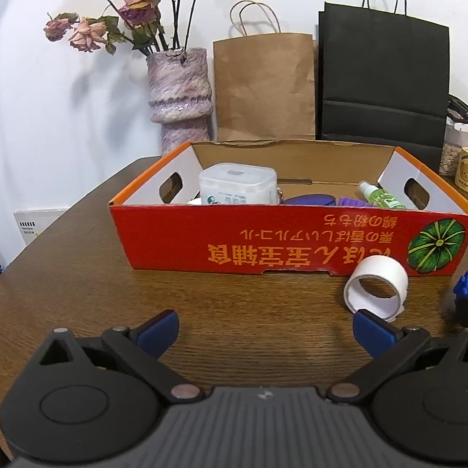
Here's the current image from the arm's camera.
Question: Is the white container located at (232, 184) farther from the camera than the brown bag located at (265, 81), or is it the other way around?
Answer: brown bag

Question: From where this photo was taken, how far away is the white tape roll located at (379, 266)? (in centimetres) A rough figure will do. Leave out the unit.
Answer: 18

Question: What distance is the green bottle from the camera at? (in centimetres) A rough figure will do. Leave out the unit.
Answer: 32

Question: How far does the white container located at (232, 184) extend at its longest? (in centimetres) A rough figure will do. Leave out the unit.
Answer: 6

